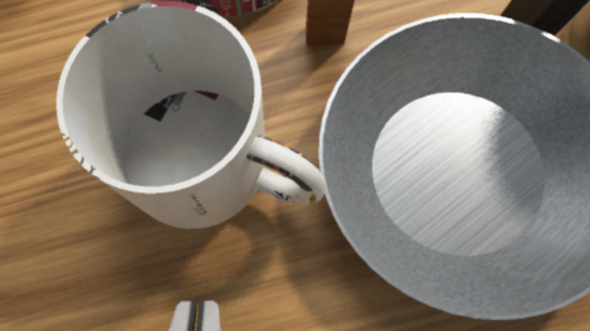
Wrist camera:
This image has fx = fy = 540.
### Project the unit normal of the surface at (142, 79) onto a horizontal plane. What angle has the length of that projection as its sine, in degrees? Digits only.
90

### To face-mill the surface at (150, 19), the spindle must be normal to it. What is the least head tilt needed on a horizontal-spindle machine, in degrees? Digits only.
0

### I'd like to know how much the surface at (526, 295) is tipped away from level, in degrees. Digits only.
50

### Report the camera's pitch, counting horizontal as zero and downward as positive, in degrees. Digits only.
75

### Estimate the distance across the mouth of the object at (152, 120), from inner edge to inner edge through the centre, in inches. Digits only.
2.7

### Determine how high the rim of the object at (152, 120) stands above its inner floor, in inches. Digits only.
3.2

